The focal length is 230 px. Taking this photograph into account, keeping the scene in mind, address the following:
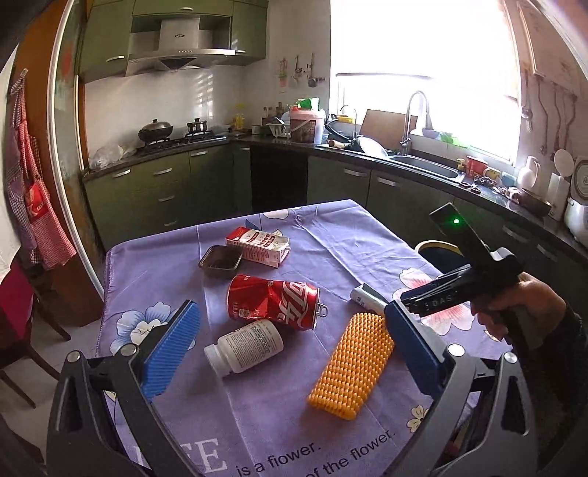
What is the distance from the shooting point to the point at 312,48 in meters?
1.391

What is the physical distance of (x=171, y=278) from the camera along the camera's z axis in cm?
36.1

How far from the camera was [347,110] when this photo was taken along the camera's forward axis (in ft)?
4.907

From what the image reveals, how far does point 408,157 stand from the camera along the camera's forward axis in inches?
44.59

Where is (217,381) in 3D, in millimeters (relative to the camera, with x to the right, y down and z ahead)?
(-86, 162, 212)

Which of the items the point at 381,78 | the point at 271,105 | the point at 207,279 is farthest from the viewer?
the point at 271,105

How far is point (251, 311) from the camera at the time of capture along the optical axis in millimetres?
253

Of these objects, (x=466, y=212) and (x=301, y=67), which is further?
(x=301, y=67)

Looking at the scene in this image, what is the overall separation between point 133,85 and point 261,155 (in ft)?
4.737

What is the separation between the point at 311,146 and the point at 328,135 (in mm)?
177

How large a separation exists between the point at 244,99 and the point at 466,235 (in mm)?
2563

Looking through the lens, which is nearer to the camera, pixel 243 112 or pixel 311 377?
pixel 311 377

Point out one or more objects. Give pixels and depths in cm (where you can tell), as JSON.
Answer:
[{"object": "white bottle", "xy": [244, 350], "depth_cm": 21.4}, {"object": "steel range hood", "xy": [180, 55]}, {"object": "glaring window", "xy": [422, 73]}, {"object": "sink", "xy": [422, 163], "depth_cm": 108.4}]

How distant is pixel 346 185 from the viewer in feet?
3.588

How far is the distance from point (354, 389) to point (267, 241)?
0.977 ft

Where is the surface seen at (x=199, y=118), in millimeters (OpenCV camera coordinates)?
(-858, -1132, 1749)

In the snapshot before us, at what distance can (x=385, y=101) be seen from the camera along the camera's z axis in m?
1.302

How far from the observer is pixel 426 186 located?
0.780 meters
